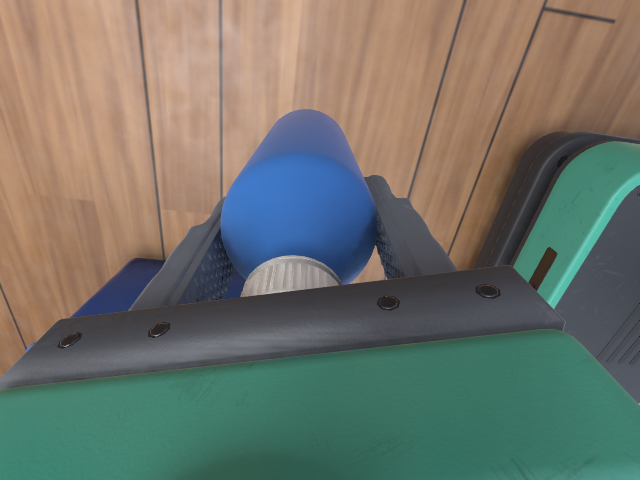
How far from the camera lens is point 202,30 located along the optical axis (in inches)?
21.14

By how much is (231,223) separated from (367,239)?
5.4 cm

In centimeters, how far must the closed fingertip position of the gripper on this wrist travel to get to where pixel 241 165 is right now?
50.2

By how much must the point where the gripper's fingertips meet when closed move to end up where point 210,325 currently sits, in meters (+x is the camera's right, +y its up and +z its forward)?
(-0.015, -0.038, -0.114)

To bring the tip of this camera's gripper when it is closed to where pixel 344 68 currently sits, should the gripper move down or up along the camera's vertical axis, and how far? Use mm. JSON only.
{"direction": "up", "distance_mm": 280}

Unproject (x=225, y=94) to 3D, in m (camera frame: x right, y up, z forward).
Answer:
(-0.170, 0.261, 0.584)

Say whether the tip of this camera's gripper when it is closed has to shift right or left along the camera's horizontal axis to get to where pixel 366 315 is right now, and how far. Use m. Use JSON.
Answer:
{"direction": "right", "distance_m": 0.018}

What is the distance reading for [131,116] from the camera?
0.599 meters

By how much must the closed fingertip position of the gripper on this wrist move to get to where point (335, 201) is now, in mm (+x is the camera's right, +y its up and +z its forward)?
(15, -6, -66)

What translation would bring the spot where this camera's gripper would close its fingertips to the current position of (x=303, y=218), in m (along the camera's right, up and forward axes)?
(0.003, -0.012, -0.074)

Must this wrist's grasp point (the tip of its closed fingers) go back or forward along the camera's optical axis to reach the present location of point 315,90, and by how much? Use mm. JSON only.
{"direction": "forward", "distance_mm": 400}

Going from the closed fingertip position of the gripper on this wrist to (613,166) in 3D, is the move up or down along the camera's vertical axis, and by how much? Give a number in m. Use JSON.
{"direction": "up", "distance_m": 0.080}

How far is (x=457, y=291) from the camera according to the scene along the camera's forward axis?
0.069m

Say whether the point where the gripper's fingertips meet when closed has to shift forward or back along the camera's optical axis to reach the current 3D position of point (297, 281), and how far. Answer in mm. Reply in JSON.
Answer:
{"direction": "back", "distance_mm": 100}

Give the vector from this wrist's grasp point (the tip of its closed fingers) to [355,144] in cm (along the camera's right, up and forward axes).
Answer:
(7.8, 16.6, 44.7)

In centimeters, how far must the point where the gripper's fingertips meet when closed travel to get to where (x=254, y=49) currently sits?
48.7

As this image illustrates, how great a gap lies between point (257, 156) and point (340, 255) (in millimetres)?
62

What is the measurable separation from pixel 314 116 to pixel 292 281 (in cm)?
17.2

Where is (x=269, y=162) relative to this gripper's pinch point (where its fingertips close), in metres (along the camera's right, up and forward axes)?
(-0.011, 0.010, -0.059)

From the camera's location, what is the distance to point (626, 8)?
53.5 cm
